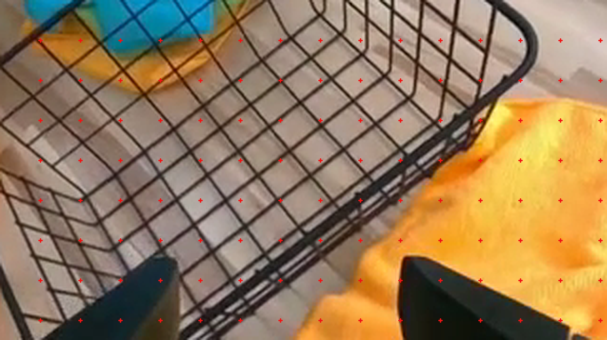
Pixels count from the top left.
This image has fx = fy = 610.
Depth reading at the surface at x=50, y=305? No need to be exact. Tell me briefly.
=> It's roughly 0.43 m from the lens.
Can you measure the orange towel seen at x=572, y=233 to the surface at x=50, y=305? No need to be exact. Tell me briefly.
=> I'd say 0.35 m.
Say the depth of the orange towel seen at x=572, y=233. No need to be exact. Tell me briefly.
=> 0.36 m from the camera.
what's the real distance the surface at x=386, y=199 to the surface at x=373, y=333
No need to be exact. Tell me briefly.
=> Around 0.10 m, point to point.
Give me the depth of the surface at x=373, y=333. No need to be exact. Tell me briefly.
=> That's 0.33 m.
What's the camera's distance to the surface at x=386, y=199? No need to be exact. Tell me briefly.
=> Its depth is about 0.40 m.
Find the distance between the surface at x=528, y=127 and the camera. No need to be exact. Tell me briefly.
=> About 0.39 m from the camera.
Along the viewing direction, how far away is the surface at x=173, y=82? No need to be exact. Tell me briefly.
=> It's roughly 0.49 m from the lens.
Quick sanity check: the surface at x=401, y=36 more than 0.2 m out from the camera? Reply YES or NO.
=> YES
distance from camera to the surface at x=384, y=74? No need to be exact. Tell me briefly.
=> Approximately 0.45 m.
